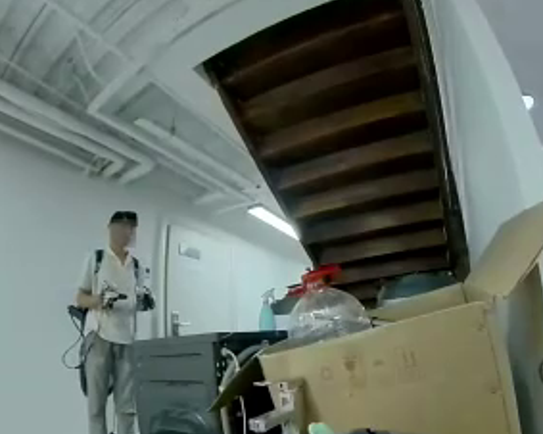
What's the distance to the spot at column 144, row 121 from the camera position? It's 206.6 centimeters away.
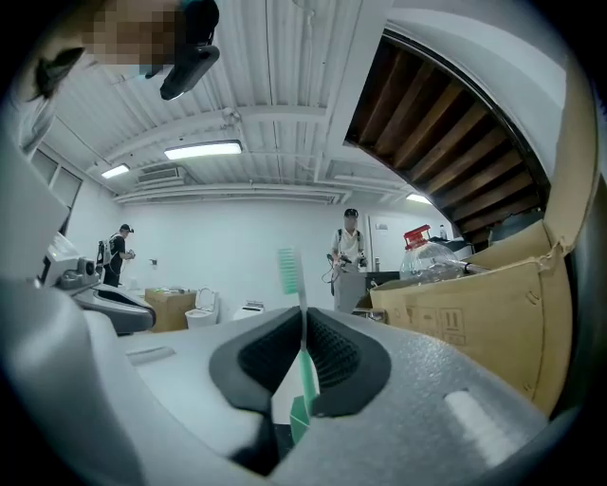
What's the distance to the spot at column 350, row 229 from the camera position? It's 167.8 centimeters away.
